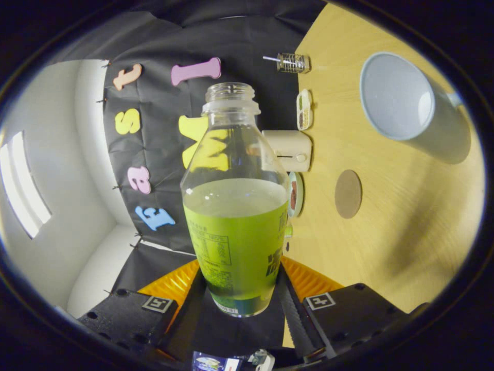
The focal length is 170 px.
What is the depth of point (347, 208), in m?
0.308
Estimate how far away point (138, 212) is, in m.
1.197
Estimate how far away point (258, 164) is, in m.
0.079
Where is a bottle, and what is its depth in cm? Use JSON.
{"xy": [235, 181], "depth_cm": 7.6}
